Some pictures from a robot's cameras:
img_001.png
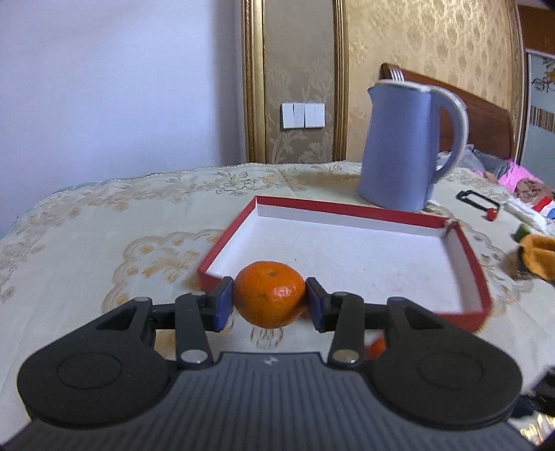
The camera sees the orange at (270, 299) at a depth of 12cm.
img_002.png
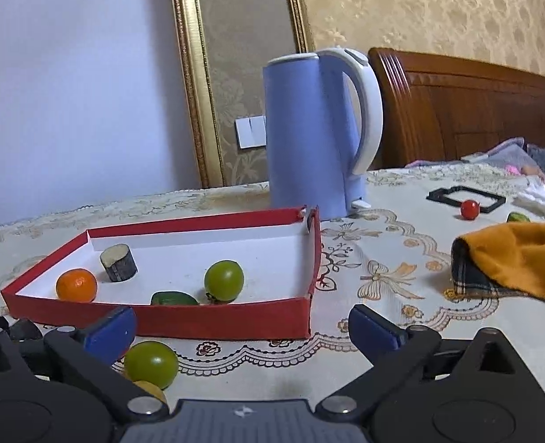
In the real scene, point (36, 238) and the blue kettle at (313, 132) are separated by 55cm, point to point.
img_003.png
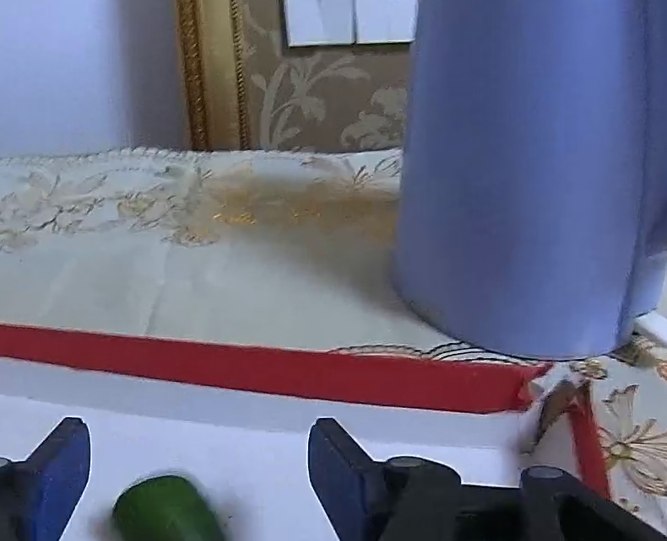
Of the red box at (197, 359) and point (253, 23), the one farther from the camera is point (253, 23).
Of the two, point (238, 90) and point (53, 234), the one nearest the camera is point (53, 234).
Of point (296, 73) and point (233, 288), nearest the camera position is point (233, 288).
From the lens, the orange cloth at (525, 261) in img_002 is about 25cm away.
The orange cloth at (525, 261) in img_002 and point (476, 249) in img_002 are 7cm apart.
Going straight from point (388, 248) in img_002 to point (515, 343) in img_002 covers 18cm.
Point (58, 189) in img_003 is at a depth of 46cm.
